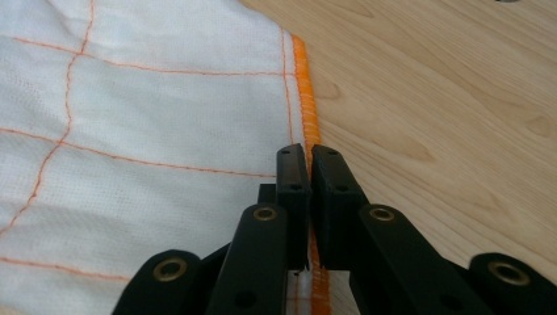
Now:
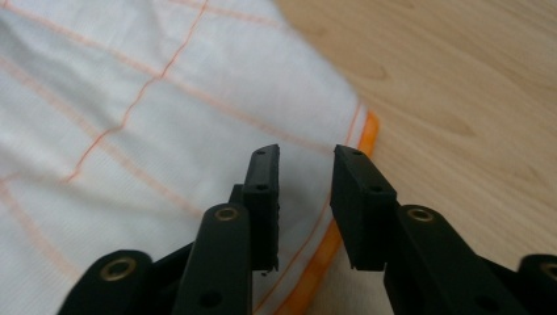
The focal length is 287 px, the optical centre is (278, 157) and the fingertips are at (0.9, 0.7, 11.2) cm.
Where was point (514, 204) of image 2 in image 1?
[473, 238]
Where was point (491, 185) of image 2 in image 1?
[450, 218]
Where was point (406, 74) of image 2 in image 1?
[362, 92]
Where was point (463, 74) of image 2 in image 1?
[423, 90]
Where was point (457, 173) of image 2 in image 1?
[414, 206]
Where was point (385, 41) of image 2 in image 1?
[341, 55]
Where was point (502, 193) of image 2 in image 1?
[461, 226]
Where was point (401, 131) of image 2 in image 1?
[354, 159]
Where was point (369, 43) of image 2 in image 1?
[323, 58]
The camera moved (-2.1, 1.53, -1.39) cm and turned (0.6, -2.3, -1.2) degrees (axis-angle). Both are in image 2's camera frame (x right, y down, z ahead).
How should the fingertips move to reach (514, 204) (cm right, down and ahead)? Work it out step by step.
In image 1: (473, 238)
Lens distortion: small
With the camera's turn undone = (473, 238) rotated by (-0.6, 2.3, 1.2) degrees = (489, 248)
Disparity in y = 248 − 204 = 44 px
Pixels from centre = 248 − 157 = 91 px
Depth = (focal length × move down − pixels from centre × move ahead) / disparity = (287 × 1.53 − 91 × (-1.39)) / 44 = (439.11 − (-126.49)) / 44 = 565.6 / 44 = 12.9 cm
Right of the camera ≈ 10.8 cm
Down from the camera ≈ 2.1 cm
From the fingertips = (right, down, depth) − fingertips = (10.8, 2.1, 12.9) − (0.9, 0.7, 11.2) = (9.9, 1.4, 1.7) cm
Would the fingertips close on that exact spot? no
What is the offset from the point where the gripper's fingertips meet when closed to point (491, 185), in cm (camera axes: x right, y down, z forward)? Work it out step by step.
In image 1: (450, 218)
Lens distortion: small
With the camera's turn undone = (450, 218) rotated by (-0.6, 2.3, 1.2) degrees = (465, 227)
Disparity in y = 227 − 185 = 42 px
Pixels from centre = 227 − 157 = 70 px
Depth = (focal length × move down − pixels from centre × move ahead) / disparity = (287 × 1.53 − 70 × (-1.39)) / 42 = (439.11 − (-97.3)) / 42 = 536.41 / 42 = 12.8 cm
Right of the camera ≈ 9.7 cm
Down from the camera ≈ 1.3 cm
From the fingertips = (right, down, depth) − fingertips = (9.7, 1.3, 12.8) − (0.9, 0.7, 11.2) = (8.8, 0.6, 1.6) cm
Would the fingertips close on that exact spot? no
